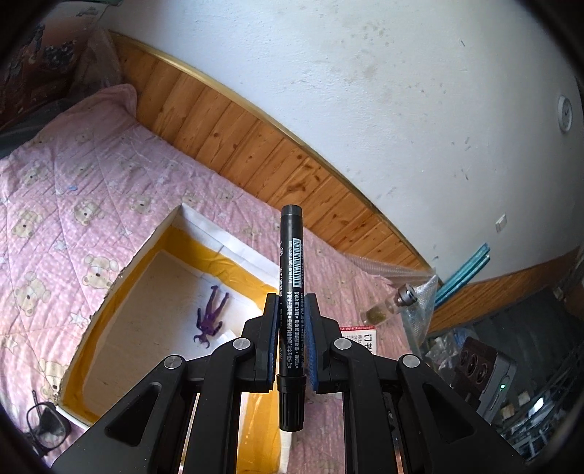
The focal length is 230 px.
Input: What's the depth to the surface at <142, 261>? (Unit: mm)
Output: approximately 251 mm
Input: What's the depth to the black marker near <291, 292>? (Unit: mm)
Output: approximately 116 mm
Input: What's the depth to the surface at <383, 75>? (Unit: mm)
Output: approximately 462 mm
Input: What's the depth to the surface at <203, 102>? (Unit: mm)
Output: approximately 503 mm
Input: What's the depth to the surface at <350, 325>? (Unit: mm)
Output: approximately 601 mm
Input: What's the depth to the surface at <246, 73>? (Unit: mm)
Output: approximately 466 mm
